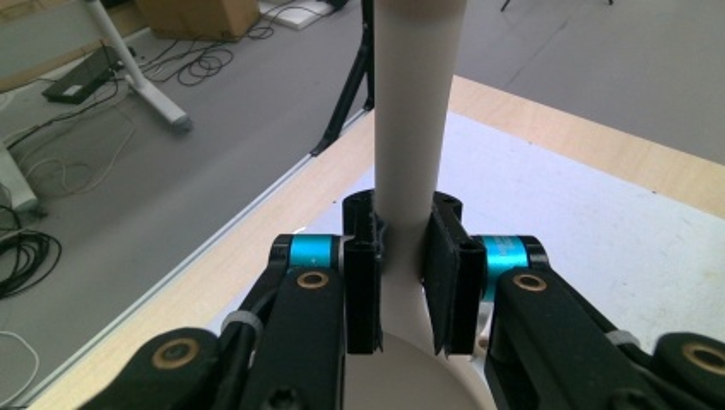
What depth does the camera see the spot at pixel <346, 151> at? Tell me briefly.
Looks like 1.5 ft.

What depth does the camera see the spot at pixel <223, 282> at? Tell me briefly.
Looks like 1.1 ft.

What depth does the camera see the spot at pixel <510, 21> at? Tell me briefly.
Looks like 6.2 ft.

What depth does the camera see the spot at pixel <515, 43> at? Tell me briefly.
Looks like 5.8 ft.

What depth does the camera see the spot at pixel <616, 98> at? Tell me briefly.
Looks like 4.8 ft.

What depth does the camera see the spot at pixel <291, 64> at? Tell me briefly.
Looks like 5.7 ft.

How far does the camera sit from the spot at pixel <489, 168>? Tell me briefly.
I'd estimate 1.3 ft.

Find the real distance, not the image one, between the spot at pixel <489, 168> and the spot at pixel <223, 282>. Tell me briefly.
1.0 ft or so.

